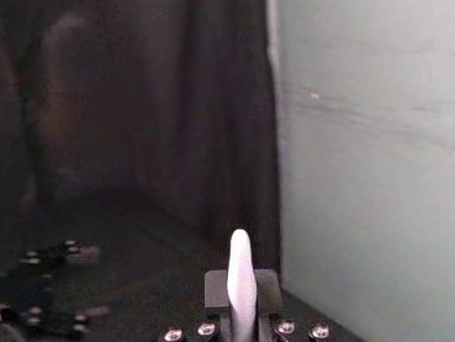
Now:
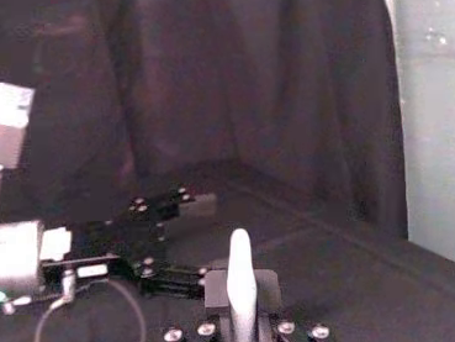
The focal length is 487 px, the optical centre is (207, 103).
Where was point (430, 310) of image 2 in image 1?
hidden
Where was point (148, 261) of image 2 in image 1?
[34, 310]
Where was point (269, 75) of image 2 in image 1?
[167, 114]
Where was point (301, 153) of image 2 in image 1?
[193, 183]
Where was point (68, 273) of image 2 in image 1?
out of view
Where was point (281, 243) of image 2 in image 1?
[161, 277]
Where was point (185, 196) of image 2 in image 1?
[72, 249]
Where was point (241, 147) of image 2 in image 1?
[139, 177]
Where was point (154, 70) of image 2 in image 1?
[60, 106]
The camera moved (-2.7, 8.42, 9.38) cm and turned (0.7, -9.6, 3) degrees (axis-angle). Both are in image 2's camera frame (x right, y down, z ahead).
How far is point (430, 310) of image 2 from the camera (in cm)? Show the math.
Match in image 1: hidden, so can't triangulate
Depth by eye ~ 43.6 cm
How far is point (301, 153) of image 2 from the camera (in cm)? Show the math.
Match in image 1: (193, 183)
Lens distortion: small
Without the rotation = (193, 183) rotated by (-0.7, 9.6, -3) degrees = (280, 188)
Parallax in y = 188 - 153 = 35 px
Pixels from centre = 188 - 103 = 85 px
Depth = (focal length * move down - pixels from centre * move ahead) / parallax = (487 * 8.42 - 85 * 9.38) / 35 = (4100.54 - 797.3) / 35 = 3303.24 / 35 = 94.4 cm
